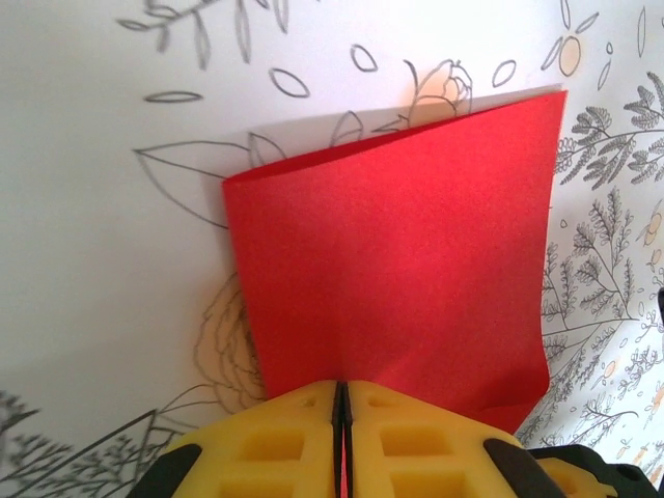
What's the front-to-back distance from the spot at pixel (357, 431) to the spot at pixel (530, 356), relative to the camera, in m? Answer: 0.073 m farther.
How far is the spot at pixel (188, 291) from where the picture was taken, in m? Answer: The spot at pixel (188, 291) sits about 0.069 m away.
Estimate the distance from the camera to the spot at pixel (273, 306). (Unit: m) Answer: The spot at pixel (273, 306) sits about 0.078 m away.
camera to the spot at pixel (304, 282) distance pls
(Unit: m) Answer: Roughly 0.081 m.
